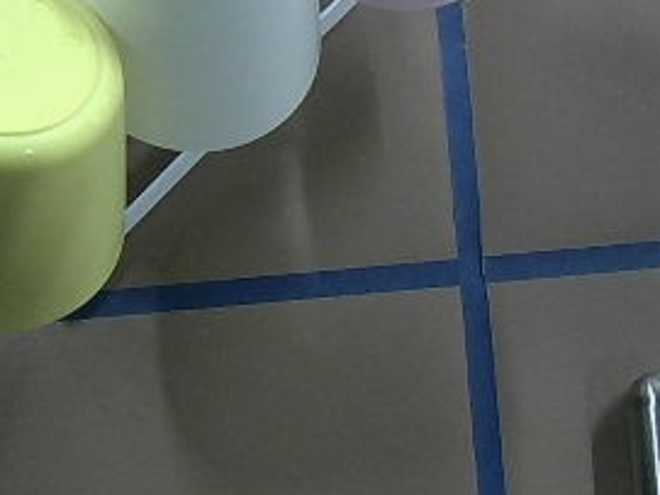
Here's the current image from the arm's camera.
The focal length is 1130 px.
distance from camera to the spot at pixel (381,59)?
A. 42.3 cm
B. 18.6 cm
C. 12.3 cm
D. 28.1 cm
A
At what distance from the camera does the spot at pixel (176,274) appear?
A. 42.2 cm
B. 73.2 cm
A
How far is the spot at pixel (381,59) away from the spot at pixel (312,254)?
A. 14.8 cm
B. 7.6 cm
B
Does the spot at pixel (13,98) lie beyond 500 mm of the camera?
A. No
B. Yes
A
